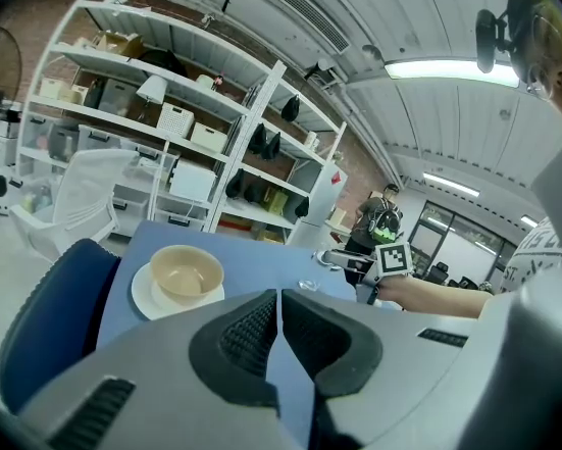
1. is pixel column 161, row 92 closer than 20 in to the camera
no
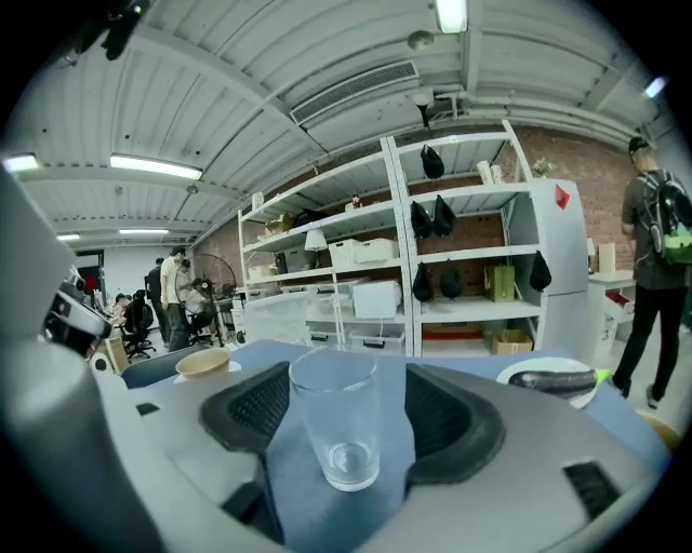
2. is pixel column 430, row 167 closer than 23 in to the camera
no
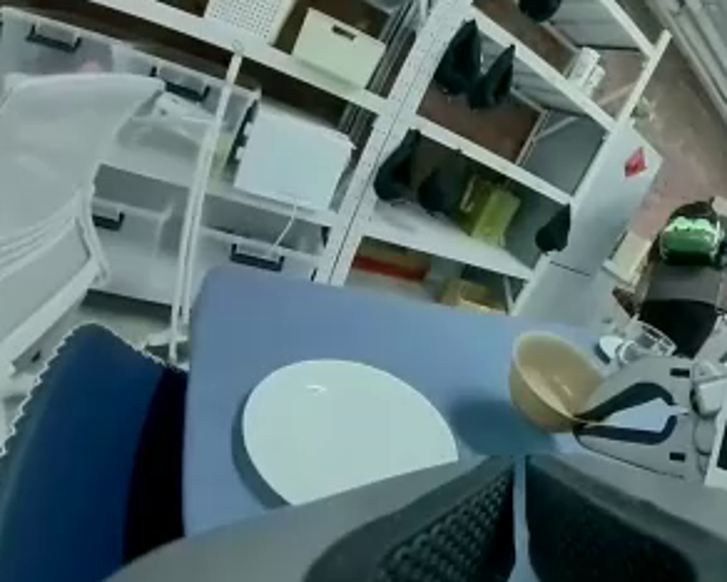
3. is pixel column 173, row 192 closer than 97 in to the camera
yes
